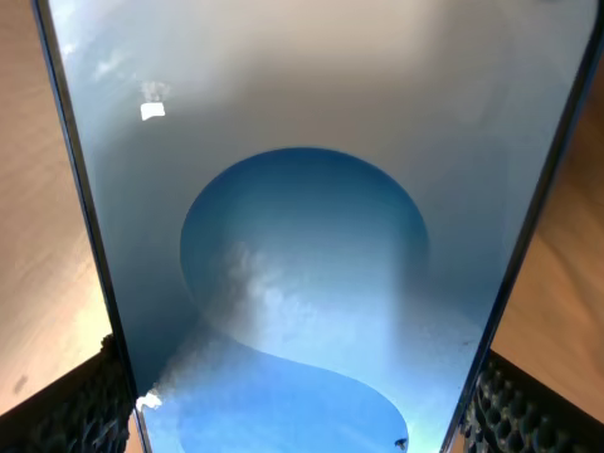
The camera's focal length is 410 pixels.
### Depth of the spot at (28,175) from the viewer?
0.106 m.

### Depth of the spot at (180,378) from the viewer?
0.086 m.

### Depth of the spot at (201,243) from the viewer?
0.073 m.

### Depth of the spot at (203,403) from the viewer?
0.088 m.

### Depth of the spot at (341,219) from the viewer?
0.072 m.

### Depth of the spot at (276,268) from the viewer?
0.076 m.

### What is the depth value of the spot at (412,342)?
0.082 m.

### Could you work out the distance between the spot at (412,342) and the spot at (341,219)?
0.030 m.

